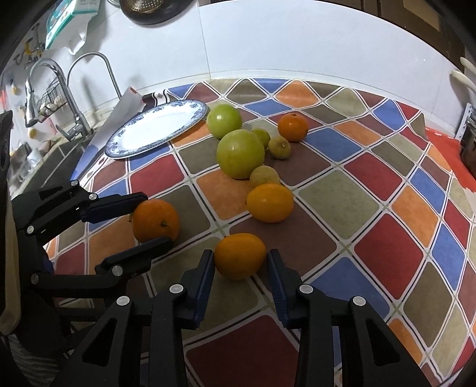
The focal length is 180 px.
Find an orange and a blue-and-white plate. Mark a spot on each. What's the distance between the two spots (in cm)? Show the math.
Orange: pixel (240, 254), depth ≈ 11.0 cm
Blue-and-white plate: pixel (151, 128), depth ≈ 31.3 cm
Difference in the image plane ≈ 25.6 cm
Depth difference = 31.3 - 11.0 = 20.3 cm
Distance = sqrt(difference in the image plane^2 + depth difference^2) = sqrt(25.6^2 + 20.3^2) = 32.7 cm
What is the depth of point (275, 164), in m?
0.20
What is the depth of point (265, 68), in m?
0.32
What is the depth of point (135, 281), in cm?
13.1
